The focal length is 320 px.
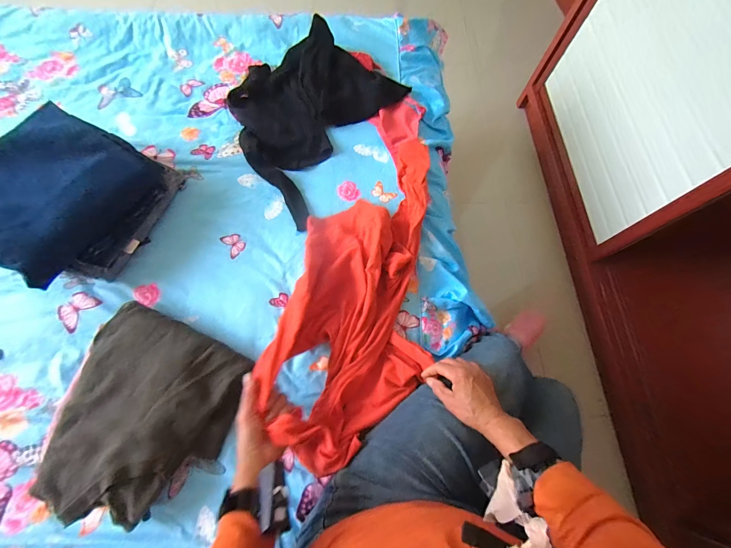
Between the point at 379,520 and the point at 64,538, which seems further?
the point at 64,538

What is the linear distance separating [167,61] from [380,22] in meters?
0.585

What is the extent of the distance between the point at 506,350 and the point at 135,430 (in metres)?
0.604

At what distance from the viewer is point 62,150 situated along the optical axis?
561mm

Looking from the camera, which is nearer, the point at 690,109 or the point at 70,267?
the point at 70,267

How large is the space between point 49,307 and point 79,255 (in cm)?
13.8

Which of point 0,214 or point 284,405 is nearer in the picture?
point 284,405

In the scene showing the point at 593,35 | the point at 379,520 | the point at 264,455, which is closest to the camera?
the point at 379,520

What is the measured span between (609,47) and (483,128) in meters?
0.673

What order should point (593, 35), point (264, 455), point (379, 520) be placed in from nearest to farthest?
point (379, 520)
point (264, 455)
point (593, 35)

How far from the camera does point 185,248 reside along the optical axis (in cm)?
64.8

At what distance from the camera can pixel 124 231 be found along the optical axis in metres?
0.605

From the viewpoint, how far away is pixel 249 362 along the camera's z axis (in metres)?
0.564

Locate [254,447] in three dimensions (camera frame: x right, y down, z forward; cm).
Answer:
(-15.4, 24.2, 44.0)

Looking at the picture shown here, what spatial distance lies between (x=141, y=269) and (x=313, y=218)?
0.355m

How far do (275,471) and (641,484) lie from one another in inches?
43.89

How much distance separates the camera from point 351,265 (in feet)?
1.936

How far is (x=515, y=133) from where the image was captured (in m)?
1.507

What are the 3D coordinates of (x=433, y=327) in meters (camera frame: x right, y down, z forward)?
(0.130, 0.103, 0.605)

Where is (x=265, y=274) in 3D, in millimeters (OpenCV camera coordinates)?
(-199, 2, 628)

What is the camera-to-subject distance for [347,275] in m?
0.583

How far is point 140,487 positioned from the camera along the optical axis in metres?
0.460

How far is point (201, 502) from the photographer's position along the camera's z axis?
503 mm
